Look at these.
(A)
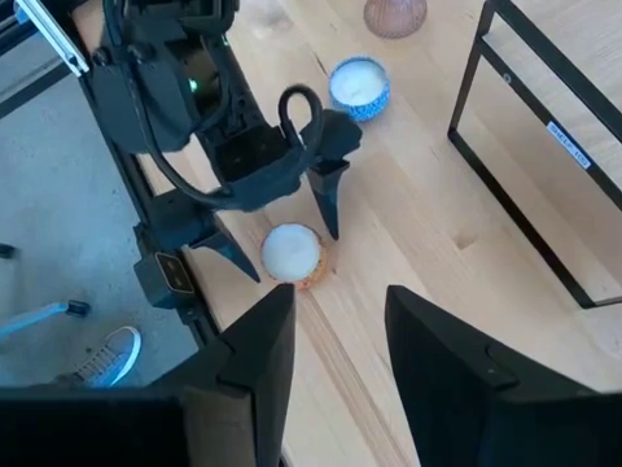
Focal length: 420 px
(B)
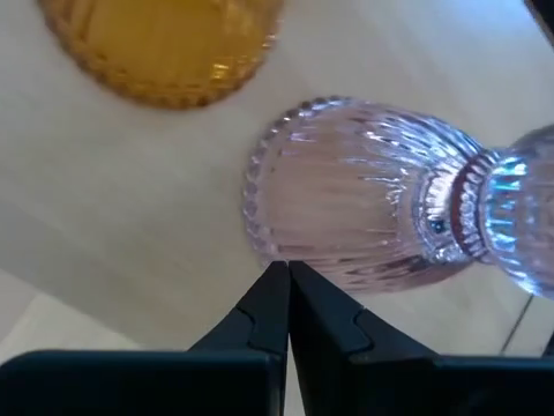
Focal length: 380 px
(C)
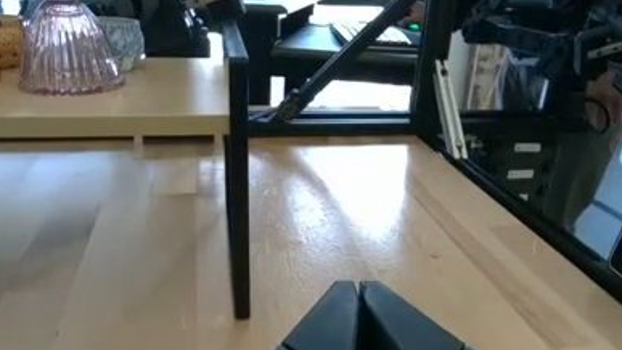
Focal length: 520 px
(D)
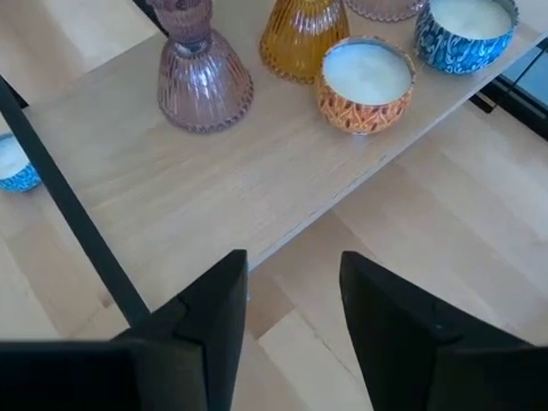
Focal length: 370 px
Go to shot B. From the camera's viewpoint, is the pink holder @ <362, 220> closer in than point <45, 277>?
no
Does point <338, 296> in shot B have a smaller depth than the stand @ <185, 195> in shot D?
yes
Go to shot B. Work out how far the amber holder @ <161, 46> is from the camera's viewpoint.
around 99 millimetres
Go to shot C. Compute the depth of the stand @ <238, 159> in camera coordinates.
around 323 millimetres
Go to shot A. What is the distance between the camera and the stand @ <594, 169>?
around 257 millimetres
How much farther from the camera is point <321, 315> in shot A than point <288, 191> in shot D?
171 millimetres
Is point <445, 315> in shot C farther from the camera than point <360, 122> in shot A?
no
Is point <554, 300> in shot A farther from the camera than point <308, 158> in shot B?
yes
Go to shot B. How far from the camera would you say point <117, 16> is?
around 95 millimetres
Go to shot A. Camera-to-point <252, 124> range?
around 312 millimetres
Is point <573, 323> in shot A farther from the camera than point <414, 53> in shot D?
yes
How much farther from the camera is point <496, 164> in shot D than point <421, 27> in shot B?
257 millimetres
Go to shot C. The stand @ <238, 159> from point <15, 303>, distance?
around 205 millimetres
